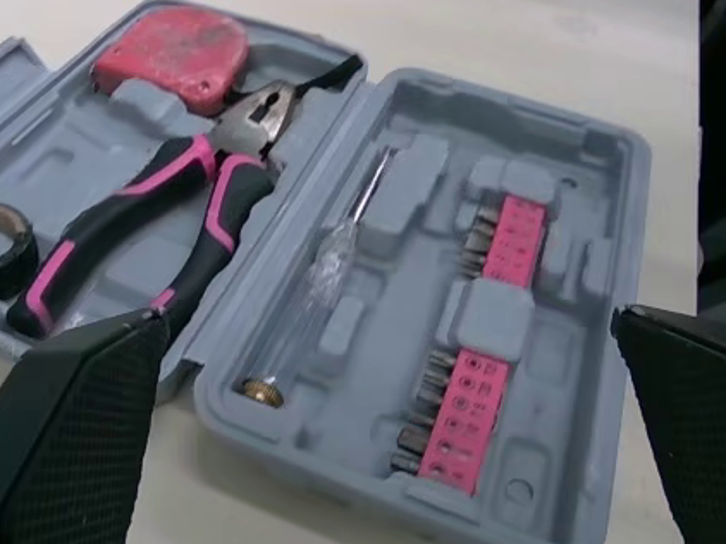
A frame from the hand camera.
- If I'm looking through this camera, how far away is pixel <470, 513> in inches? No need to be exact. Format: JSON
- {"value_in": 7}
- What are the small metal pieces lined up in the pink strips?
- Those are screwdriver bits in their holders.
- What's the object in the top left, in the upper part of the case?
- It looks like a red tape measure, fairly scuffed.
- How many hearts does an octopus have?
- An octopus has three hearts.
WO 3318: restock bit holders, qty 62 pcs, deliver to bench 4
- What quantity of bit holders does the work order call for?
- The work order calls for 62 pcs.
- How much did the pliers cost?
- Can't tell the price of the pliers from a photo.
